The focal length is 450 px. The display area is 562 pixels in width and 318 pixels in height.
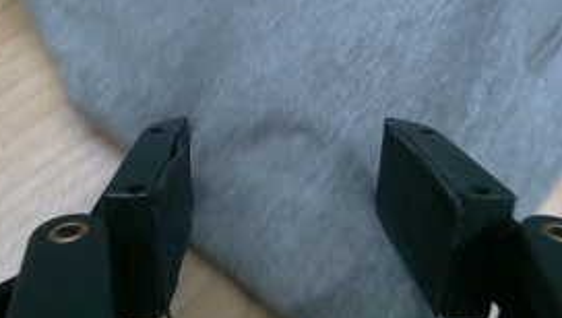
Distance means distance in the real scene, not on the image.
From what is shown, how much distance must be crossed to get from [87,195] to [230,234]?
0.036 metres

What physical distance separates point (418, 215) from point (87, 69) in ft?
0.295

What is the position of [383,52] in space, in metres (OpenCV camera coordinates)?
(0.027, -0.028, 0.120)

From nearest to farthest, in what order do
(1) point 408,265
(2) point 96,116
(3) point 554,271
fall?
(3) point 554,271
(1) point 408,265
(2) point 96,116

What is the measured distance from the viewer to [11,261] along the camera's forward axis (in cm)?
9.9

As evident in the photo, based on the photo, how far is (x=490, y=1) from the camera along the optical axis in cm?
12.8

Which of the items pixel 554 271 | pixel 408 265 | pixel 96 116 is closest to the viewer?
pixel 554 271

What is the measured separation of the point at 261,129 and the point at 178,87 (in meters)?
0.025

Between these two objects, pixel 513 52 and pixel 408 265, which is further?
pixel 513 52

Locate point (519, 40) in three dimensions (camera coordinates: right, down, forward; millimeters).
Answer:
(64, -32, 124)

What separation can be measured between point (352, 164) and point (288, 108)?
20 millimetres

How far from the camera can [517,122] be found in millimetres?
127

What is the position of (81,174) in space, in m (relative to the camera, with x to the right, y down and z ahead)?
(-0.050, 0.004, 0.109)

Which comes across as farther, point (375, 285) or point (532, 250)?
point (375, 285)

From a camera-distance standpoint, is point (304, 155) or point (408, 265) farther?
point (304, 155)

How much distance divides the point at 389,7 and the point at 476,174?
7.2 cm

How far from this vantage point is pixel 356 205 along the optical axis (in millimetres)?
109

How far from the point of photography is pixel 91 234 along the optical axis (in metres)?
0.064

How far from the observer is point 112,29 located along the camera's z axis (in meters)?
0.120

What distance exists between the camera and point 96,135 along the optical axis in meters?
0.113

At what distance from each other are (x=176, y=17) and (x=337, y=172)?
0.063 m

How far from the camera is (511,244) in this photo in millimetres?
71

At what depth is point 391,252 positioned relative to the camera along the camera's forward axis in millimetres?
99
